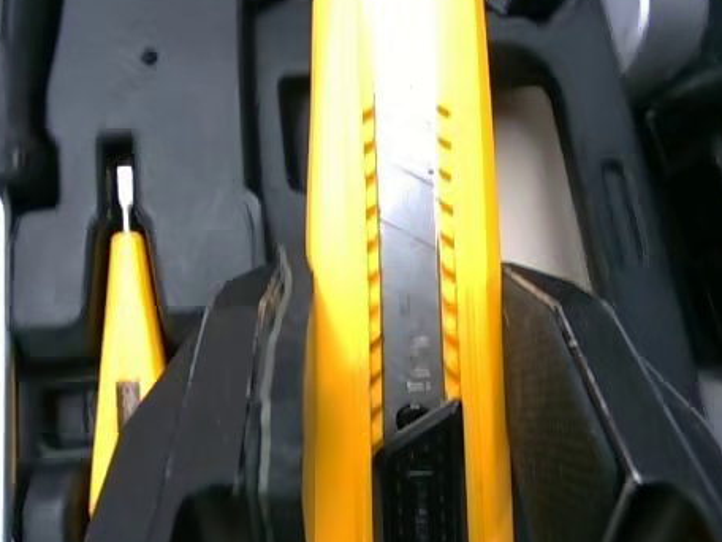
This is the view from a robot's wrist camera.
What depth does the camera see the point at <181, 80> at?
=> 5.3 inches.
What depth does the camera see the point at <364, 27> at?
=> 4.0 inches.
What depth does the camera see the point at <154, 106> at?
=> 5.2 inches.
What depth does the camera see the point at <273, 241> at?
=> 5.2 inches.
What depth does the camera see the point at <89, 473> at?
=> 4.7 inches.
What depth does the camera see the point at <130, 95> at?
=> 5.2 inches.
